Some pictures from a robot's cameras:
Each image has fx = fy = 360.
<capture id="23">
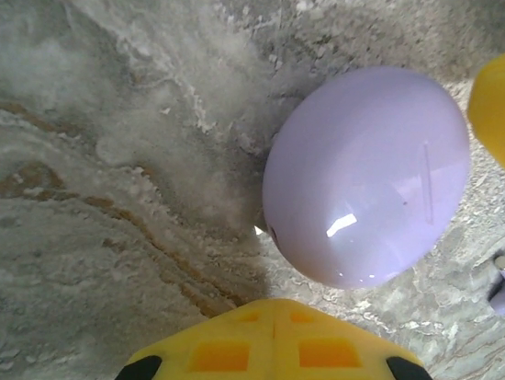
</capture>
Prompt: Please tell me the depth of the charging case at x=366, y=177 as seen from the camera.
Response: ~6.5cm

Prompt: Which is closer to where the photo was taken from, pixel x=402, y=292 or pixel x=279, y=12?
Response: pixel x=279, y=12

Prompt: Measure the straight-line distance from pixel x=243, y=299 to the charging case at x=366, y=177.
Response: ~4.6cm

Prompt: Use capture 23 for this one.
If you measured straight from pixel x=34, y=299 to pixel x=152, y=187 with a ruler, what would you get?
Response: ~3.0cm

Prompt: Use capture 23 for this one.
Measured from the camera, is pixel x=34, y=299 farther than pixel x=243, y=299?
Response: no

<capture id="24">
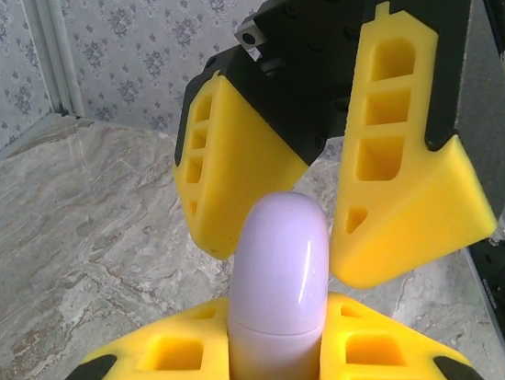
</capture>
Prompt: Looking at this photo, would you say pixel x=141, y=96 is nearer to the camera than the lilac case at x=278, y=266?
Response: no

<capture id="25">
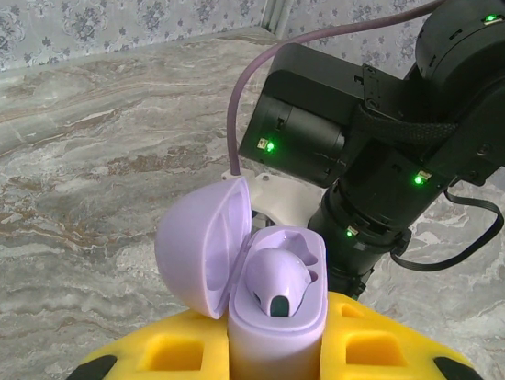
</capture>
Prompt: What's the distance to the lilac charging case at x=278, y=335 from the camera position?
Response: ~6.5cm

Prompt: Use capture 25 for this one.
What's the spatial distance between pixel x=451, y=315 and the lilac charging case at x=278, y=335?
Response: ~39.7cm

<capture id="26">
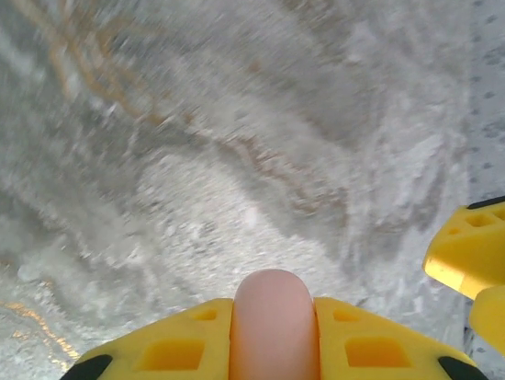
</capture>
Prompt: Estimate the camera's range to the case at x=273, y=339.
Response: ~7.4cm

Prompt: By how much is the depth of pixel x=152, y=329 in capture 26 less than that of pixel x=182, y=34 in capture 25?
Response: 59.2cm

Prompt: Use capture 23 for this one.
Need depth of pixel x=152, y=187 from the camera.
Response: ~7.1cm

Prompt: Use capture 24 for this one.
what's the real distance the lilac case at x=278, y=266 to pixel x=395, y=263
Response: ~3.3cm

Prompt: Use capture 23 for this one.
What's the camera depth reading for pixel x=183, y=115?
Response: ~6.8cm

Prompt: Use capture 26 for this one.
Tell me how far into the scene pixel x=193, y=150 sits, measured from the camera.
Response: ~15.5cm

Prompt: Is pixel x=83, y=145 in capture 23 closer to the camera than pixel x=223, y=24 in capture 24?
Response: yes

